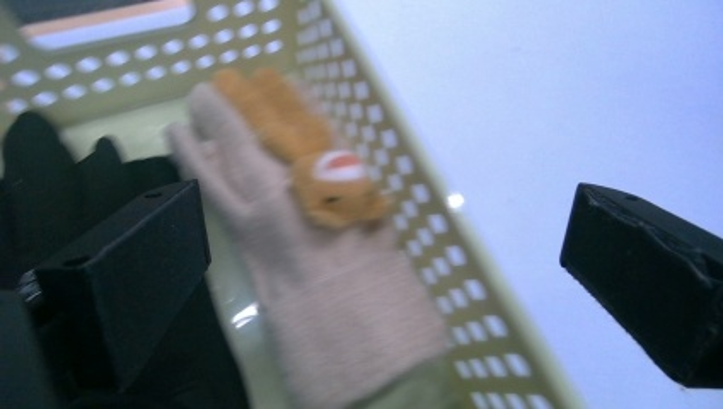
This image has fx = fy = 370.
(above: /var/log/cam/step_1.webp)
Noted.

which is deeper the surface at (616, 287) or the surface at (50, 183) The surface at (50, 183)
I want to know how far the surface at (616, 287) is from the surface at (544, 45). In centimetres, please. 31.2cm
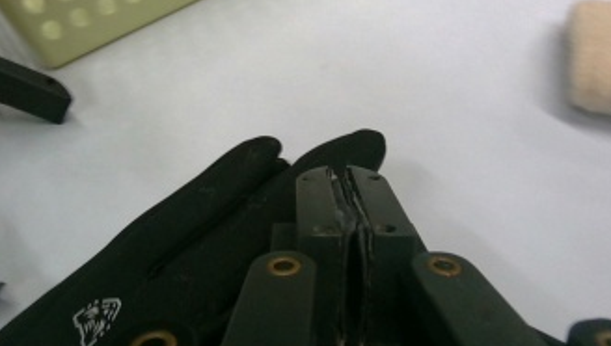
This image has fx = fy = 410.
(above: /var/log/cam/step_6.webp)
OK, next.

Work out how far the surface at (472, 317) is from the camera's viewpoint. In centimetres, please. 5.9cm
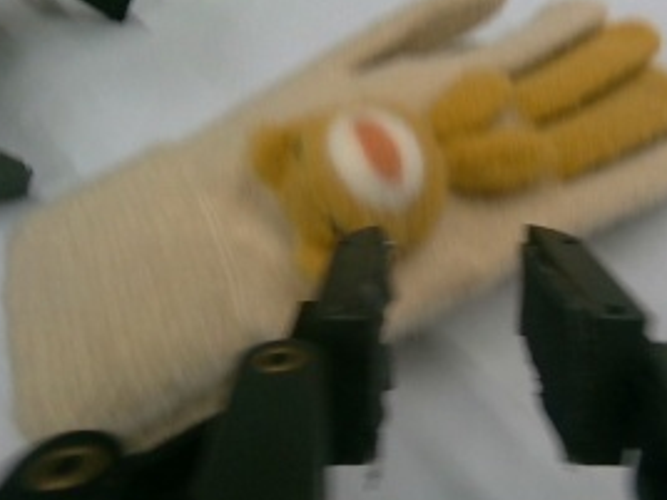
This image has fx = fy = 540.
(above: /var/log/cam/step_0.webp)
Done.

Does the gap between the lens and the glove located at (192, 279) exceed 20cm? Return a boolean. False
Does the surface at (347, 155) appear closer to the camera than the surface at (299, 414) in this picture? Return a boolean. False
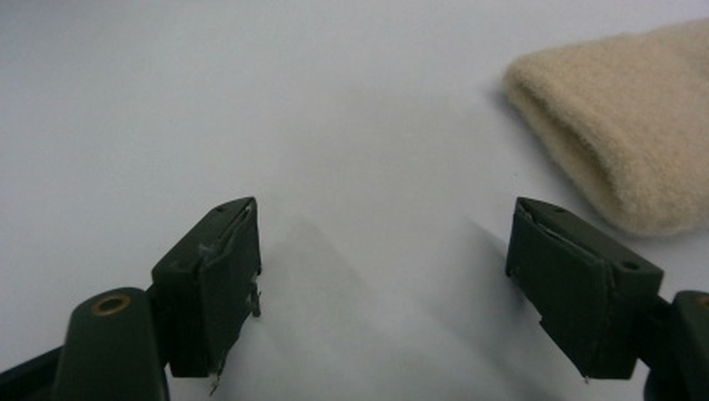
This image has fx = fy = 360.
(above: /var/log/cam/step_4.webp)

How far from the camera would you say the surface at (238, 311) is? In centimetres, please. 7.6cm
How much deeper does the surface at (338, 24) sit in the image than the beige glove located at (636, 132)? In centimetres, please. 6.0cm
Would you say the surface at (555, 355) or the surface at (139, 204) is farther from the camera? The surface at (139, 204)
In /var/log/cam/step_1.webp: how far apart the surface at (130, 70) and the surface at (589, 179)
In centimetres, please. 30.8cm
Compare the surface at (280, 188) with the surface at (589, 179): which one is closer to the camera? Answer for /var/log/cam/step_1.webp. The surface at (280, 188)
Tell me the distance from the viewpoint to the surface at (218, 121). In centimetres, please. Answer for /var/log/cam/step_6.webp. 19.5cm
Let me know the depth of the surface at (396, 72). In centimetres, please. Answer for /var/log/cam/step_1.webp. 28.2cm
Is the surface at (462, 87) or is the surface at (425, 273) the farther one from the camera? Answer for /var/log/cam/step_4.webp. The surface at (462, 87)
